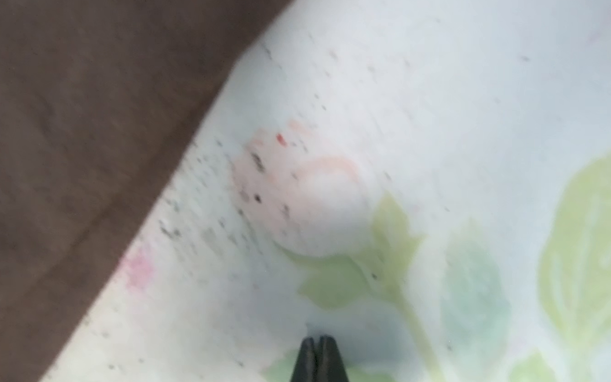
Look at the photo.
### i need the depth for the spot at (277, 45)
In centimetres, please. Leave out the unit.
8.8

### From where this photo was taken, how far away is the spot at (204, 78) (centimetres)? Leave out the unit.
9.0

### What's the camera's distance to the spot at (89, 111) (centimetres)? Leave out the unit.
9.0

